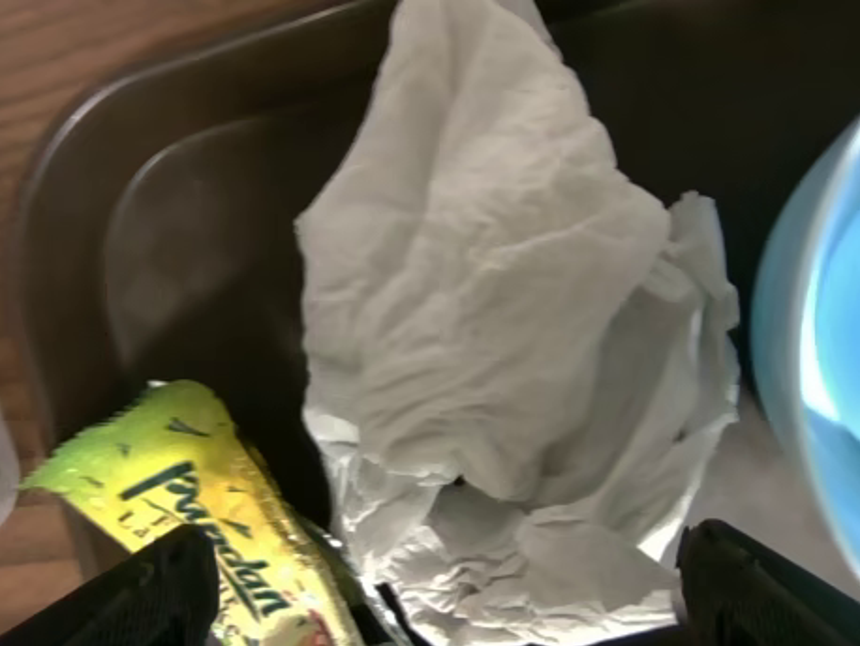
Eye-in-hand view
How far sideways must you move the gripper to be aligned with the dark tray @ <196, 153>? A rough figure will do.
57 millimeters left, approximately.
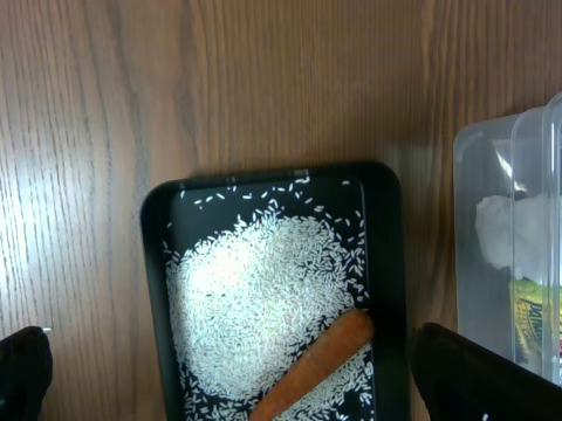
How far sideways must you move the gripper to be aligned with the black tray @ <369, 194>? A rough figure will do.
115 millimeters right, approximately.
